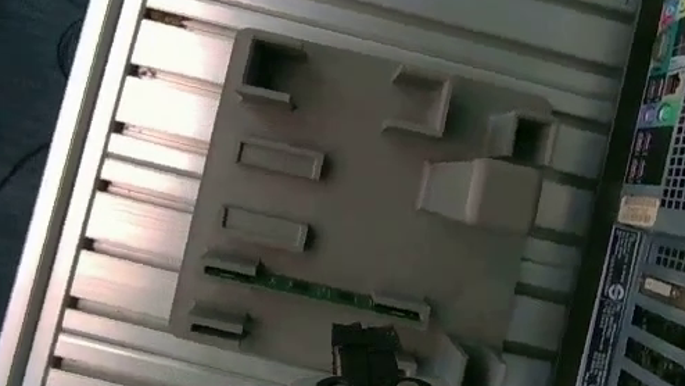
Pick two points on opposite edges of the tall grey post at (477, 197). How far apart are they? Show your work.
True span: about 2.8 cm
Opposite edges: (473, 225), (483, 158)
Apparent span = sqrt((483 - 473)^2 + (225 - 158)^2) = 68 px
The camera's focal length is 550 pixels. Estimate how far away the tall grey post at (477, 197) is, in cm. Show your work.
Distance = focal length * true span / apparent span = 550 * 2.8 / 68 = 22.6 cm
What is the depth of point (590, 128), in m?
0.38
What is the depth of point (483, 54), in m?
0.37
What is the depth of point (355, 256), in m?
0.36
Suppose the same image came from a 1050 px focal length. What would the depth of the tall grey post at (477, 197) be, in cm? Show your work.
Distance = focal length * true span / apparent span = 1050 * 2.8 / 68 = 43.2 cm
